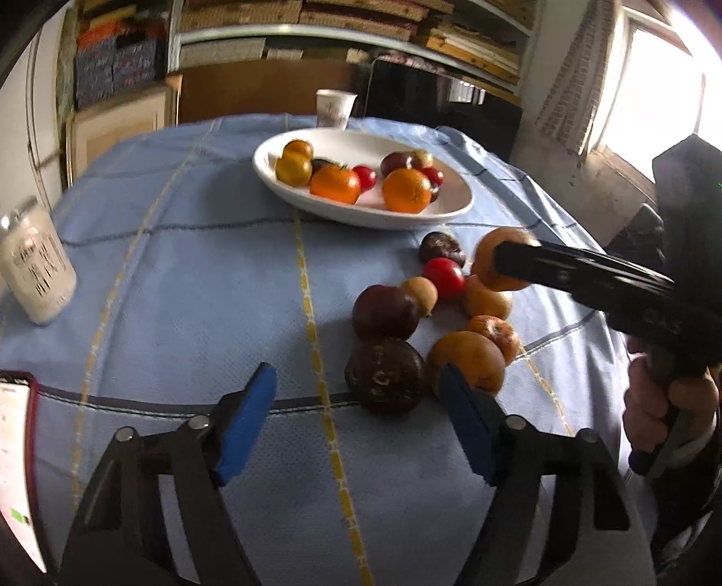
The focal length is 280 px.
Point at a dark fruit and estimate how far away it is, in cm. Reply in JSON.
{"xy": [384, 373], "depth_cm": 13.0}
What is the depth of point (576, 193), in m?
1.09
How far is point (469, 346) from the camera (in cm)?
13.5
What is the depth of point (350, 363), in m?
0.14
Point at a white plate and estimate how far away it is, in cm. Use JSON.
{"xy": [347, 147], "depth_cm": 36.5}
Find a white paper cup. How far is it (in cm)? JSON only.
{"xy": [334, 104], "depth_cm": 39.9}
